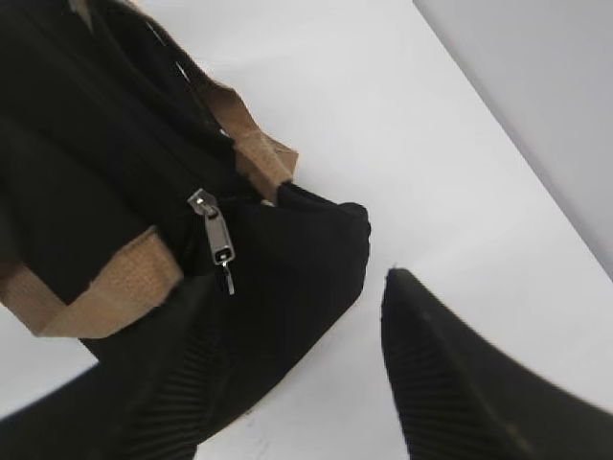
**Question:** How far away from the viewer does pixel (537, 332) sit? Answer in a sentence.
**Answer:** Pixel (537, 332) appears at a camera distance of 35.6 centimetres.

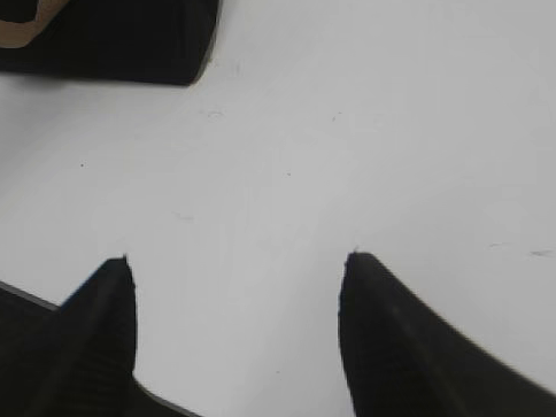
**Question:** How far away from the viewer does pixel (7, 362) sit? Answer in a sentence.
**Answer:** Pixel (7, 362) appears at a camera distance of 7.9 centimetres.

